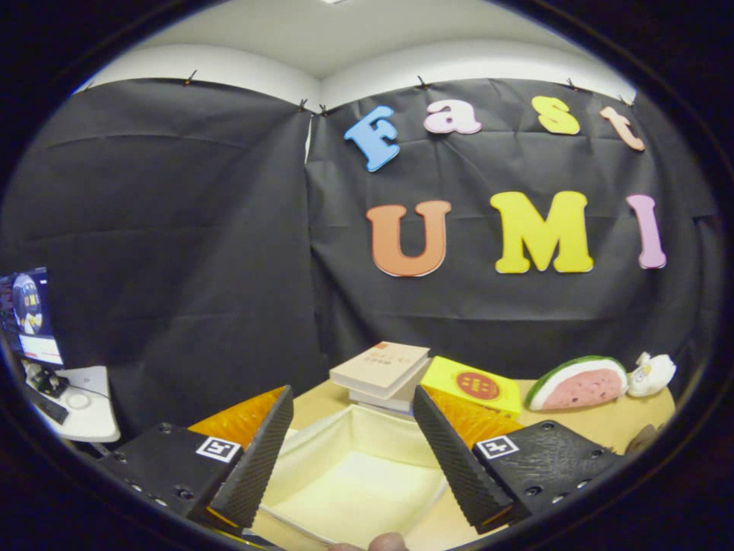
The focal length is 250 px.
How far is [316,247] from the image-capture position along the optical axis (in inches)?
41.53

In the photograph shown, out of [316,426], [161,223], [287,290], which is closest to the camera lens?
[316,426]

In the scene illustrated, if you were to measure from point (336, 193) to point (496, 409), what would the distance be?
1.052m

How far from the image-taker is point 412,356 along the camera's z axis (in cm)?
66.1

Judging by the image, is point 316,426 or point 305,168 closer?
point 316,426

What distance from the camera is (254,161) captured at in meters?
0.845

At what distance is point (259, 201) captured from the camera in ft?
2.892

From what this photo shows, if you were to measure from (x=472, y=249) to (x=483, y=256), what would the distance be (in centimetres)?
4.9

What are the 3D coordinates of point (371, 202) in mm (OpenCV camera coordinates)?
(19, -349, 989)

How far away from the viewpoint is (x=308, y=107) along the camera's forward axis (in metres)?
1.036

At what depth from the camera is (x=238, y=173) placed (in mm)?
800

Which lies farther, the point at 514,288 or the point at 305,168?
the point at 305,168

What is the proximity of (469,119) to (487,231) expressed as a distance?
21.61 inches

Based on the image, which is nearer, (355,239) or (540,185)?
(540,185)

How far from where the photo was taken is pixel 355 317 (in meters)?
1.033

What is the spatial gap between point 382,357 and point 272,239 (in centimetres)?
66.1

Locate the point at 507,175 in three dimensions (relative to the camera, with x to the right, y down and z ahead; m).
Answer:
(0.504, -0.410, 0.705)

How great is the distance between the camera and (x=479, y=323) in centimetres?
77.7

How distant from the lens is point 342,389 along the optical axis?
2.085 ft

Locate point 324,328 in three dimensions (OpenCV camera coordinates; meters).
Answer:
(-0.191, 0.275, 1.079)

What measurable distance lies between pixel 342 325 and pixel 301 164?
874 millimetres

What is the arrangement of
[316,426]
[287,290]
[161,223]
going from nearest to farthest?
[316,426] < [161,223] < [287,290]

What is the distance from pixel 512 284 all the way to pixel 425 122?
0.818 meters
